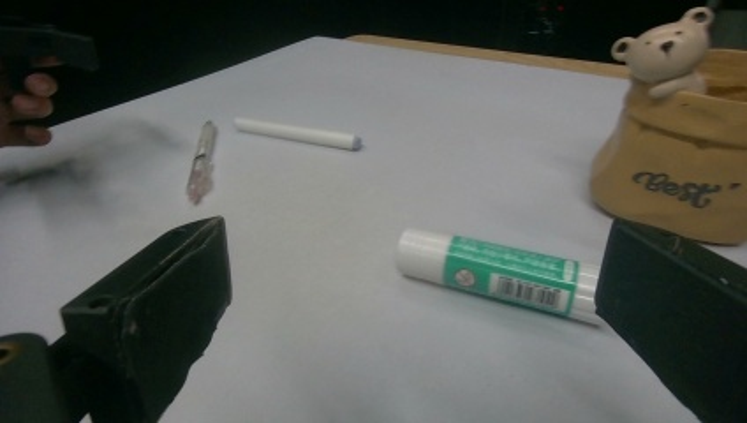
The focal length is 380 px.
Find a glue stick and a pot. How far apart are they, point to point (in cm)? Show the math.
Glue stick: at (499, 272), depth ≈ 17.2 cm
Pot: at (677, 177), depth ≈ 18.2 cm
Gap in the image plane ≈ 9.9 cm
Depth gap = 18.2 - 17.2 = 1.0 cm
Straight-line distance = √(gap in the image plane² + depth gap²) = √(9.9² + 1.0²) = 10.0 cm
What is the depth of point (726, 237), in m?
0.188
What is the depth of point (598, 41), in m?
1.685
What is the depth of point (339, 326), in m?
0.187
